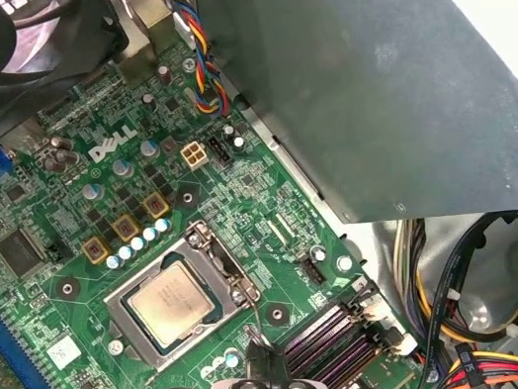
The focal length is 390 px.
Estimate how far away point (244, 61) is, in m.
0.181
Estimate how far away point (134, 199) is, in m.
0.201
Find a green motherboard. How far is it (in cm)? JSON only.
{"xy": [36, 237], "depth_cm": 19.7}
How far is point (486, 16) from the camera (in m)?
0.067
